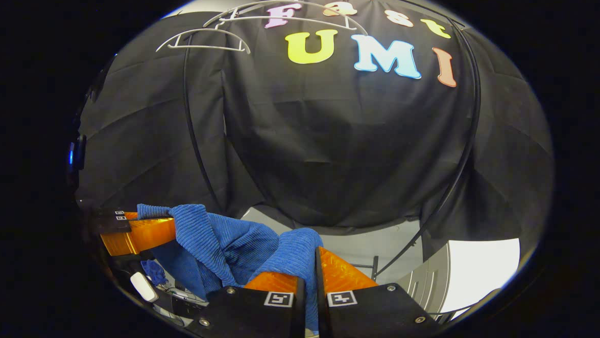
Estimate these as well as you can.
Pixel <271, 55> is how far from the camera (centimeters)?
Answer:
Roughly 67.5 cm.
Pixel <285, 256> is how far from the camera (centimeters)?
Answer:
10.7 cm, roughly.
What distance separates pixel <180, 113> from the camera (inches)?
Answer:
About 25.7 in from the camera.
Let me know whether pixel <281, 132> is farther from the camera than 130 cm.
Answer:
no
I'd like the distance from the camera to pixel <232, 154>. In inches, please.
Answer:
About 39.4 in from the camera.
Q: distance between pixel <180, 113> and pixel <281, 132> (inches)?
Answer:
I'd say 23.4 in.
